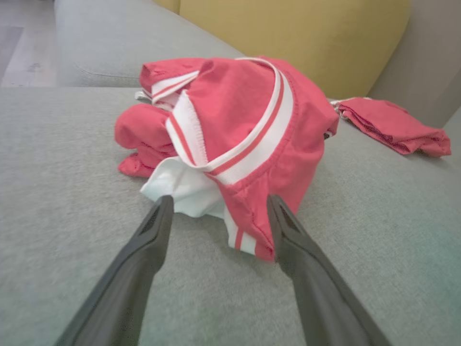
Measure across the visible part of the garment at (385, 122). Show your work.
Real size ~ 18.2 cm
Edge pixels: (344, 100), (446, 155)
Apparent size = sqrt((446 - 344)**2 + (155 - 100)**2) = 116 px
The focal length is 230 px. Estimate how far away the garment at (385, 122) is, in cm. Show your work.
Distance = focal length * real size / apparent size = 230 * 18.2 / 116 = 36.1 cm
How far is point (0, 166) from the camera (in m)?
0.151
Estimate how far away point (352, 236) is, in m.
0.185
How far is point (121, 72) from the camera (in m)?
0.450
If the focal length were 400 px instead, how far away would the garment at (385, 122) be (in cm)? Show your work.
Distance = focal length * real size / apparent size = 400 * 18.2 / 116 = 62.8 cm
